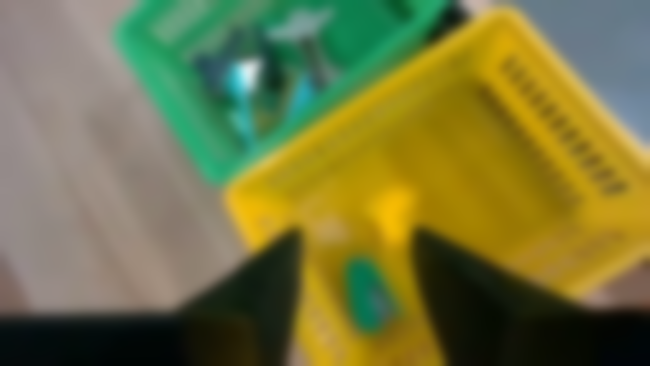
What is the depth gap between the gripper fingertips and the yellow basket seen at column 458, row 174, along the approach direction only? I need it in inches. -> The gripper's remaining advance to be level with the yellow basket seen at column 458, row 174 is 3.2 inches.
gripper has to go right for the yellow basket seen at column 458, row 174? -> yes
